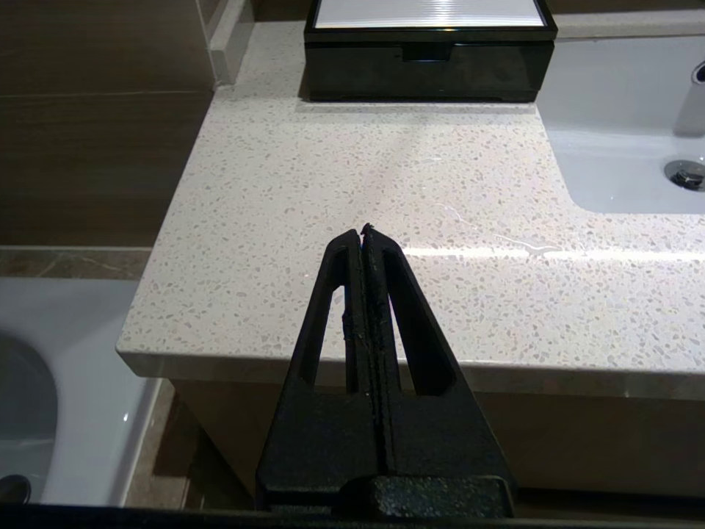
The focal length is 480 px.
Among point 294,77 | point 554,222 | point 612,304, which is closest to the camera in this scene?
point 612,304

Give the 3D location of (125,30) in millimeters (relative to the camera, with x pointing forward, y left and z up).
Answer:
(446, 217, 224)

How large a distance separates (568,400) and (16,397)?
28.39 inches

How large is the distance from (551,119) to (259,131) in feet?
1.234

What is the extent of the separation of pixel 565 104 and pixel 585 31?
8.2 centimetres

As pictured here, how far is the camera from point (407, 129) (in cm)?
43.8

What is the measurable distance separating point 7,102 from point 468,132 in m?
0.497

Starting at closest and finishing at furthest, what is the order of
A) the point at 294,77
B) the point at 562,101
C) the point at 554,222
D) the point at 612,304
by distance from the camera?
the point at 612,304 → the point at 554,222 → the point at 294,77 → the point at 562,101

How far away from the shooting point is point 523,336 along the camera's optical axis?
0.298 m

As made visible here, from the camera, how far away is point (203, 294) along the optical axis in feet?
1.075

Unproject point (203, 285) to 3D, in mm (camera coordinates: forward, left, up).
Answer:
(332, 105, -15)

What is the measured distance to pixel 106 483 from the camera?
456mm

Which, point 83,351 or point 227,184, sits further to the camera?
point 83,351

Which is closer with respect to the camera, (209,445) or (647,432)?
(647,432)

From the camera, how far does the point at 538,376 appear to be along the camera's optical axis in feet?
0.960

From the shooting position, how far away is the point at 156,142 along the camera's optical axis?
546 mm

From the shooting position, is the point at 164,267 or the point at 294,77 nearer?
the point at 164,267

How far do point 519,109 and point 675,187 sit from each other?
0.231 meters

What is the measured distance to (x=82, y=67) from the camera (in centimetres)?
47.6

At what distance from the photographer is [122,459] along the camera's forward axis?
0.476 meters

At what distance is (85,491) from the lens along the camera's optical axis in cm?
45.0

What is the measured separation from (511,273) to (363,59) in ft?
0.787

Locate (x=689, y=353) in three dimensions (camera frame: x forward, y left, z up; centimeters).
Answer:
(28.6, -19.4, -5.2)
